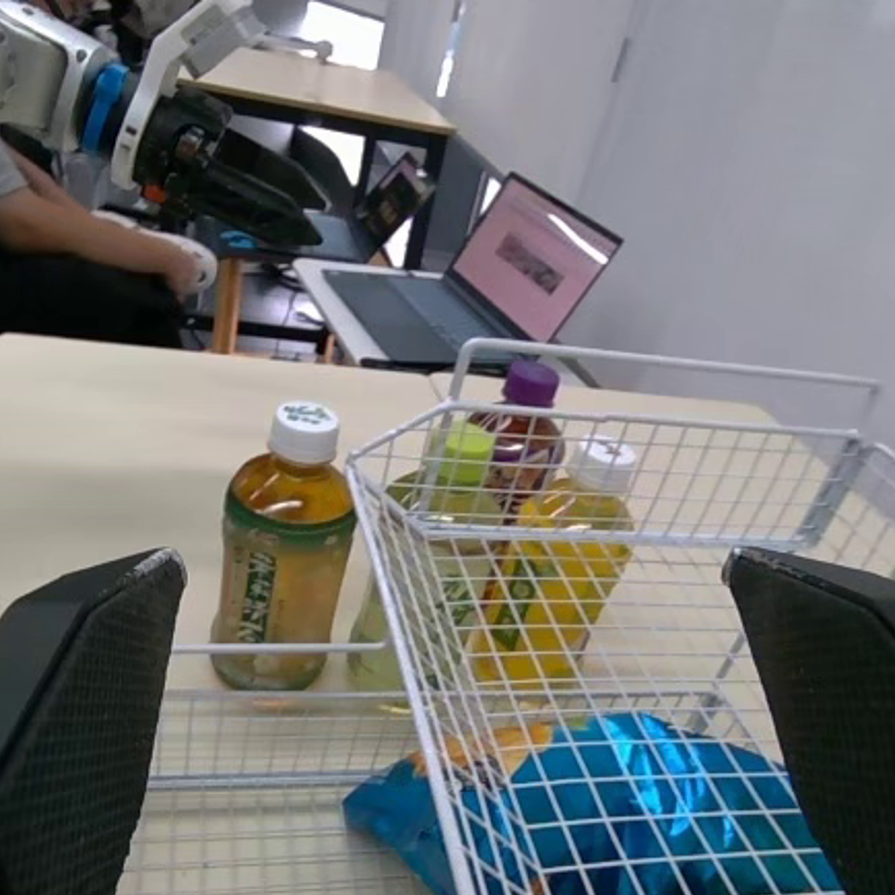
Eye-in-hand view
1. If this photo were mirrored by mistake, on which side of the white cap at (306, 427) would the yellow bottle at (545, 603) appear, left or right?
left
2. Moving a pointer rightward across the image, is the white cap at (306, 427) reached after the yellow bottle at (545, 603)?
no
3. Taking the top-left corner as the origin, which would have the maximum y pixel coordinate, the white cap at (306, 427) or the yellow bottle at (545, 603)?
the yellow bottle
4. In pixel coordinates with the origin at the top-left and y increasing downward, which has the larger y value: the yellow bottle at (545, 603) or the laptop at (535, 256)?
the yellow bottle
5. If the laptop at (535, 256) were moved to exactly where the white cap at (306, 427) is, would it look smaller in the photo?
no
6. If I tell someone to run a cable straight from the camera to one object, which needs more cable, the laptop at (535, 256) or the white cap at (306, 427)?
the laptop
